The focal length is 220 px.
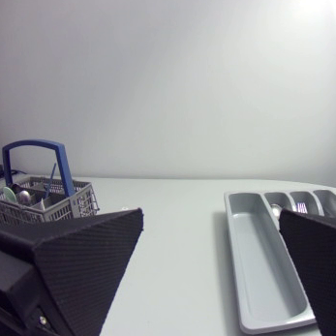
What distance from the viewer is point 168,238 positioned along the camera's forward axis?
0.435 metres

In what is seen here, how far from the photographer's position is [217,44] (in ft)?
2.235

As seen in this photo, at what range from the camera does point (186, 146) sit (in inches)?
31.51

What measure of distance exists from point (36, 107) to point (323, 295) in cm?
113.2

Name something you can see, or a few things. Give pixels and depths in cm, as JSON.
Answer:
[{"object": "basket", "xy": [40, 193], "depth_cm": 38.3}]

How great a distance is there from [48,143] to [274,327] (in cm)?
41.6

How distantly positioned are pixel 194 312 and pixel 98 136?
754mm

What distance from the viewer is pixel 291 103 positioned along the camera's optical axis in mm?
681

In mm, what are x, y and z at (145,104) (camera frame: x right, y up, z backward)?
(-87, 232, -788)

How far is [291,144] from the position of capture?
0.720m

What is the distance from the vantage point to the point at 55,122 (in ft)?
2.903

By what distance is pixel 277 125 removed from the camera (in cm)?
71.4

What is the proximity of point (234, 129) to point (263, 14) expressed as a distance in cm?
46.2

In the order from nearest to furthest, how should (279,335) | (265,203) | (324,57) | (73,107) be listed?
(279,335), (265,203), (324,57), (73,107)

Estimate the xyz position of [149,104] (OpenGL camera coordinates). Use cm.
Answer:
(-7.3, 23.2, -78.6)

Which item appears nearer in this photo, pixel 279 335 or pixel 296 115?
pixel 279 335

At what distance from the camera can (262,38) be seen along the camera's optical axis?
641 millimetres

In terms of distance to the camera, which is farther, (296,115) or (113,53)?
(113,53)
